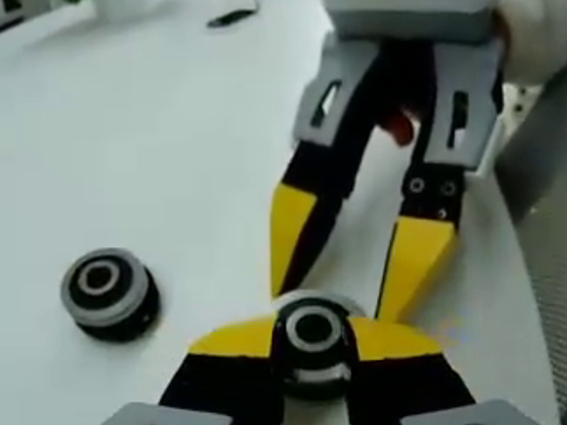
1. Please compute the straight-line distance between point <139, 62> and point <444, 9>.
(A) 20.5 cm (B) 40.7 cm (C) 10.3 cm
B
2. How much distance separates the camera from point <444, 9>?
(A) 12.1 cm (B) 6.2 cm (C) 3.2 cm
A
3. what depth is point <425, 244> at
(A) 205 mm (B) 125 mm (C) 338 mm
B
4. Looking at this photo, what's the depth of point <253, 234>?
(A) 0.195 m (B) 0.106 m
A
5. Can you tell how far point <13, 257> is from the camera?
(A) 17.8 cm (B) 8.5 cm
A
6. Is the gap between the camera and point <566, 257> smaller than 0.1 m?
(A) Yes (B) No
B
